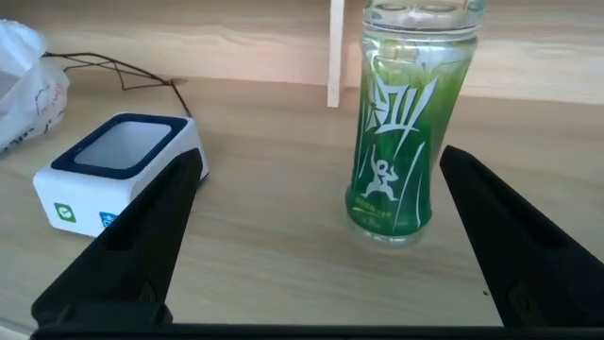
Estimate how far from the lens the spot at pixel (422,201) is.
approx. 0.214 m
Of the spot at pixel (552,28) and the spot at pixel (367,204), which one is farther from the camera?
the spot at pixel (552,28)
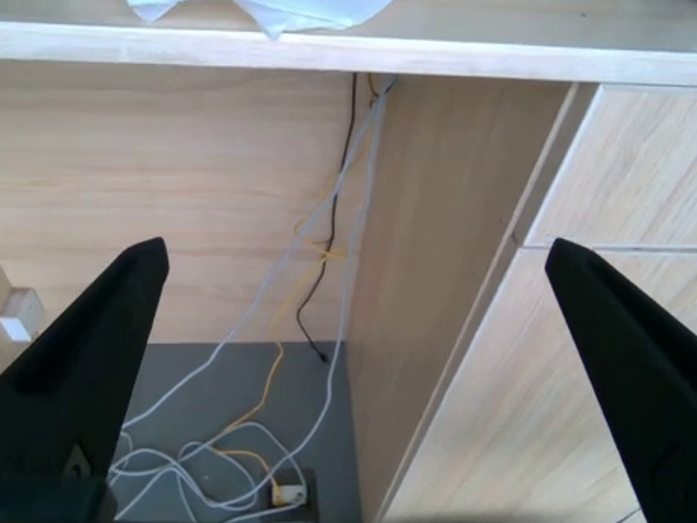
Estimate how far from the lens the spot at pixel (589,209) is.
approx. 0.385 m
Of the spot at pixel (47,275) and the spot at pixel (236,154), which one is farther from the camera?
the spot at pixel (47,275)
